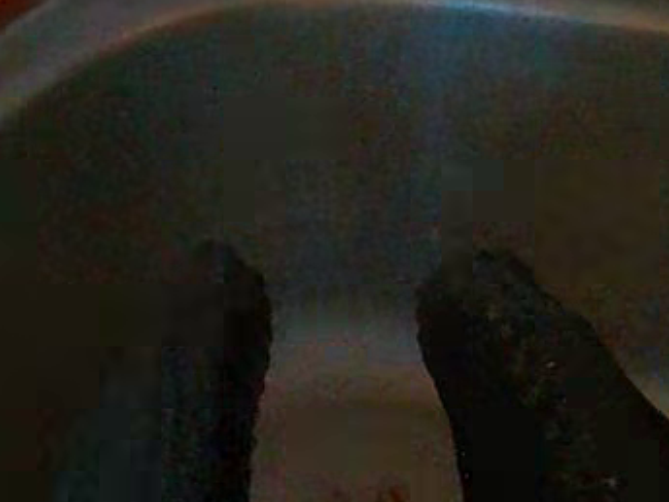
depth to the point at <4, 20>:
22.4 centimetres
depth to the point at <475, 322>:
8.4 centimetres
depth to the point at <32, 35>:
22.0 centimetres
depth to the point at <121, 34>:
23.1 centimetres
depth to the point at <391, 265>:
31.4 centimetres
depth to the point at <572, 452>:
6.7 centimetres
